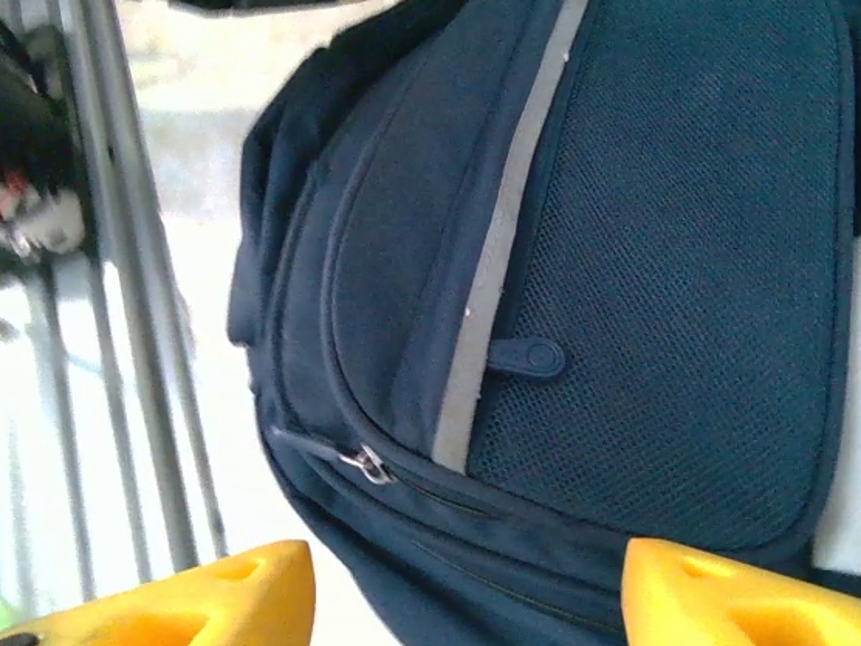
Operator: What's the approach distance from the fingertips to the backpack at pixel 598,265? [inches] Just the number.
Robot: 5
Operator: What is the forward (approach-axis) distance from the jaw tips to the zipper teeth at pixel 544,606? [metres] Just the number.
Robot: 0.07
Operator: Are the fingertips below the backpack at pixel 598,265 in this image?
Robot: yes
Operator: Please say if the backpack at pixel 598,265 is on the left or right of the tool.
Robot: right
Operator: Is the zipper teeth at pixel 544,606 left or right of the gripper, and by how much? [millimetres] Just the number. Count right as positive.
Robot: +24
